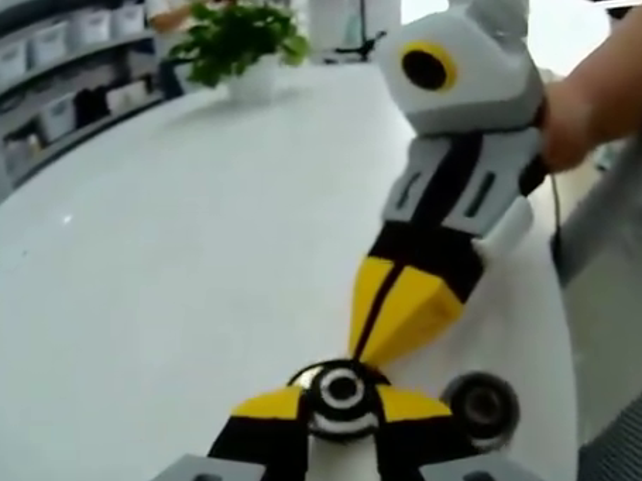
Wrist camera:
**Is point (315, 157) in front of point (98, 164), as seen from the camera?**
Yep.

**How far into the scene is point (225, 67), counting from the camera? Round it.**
62cm.

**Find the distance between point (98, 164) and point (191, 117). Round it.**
27cm.

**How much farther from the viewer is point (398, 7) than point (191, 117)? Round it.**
283cm.

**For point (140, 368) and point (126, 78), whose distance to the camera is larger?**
Point (126, 78).

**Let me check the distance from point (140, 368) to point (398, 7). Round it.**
518cm.

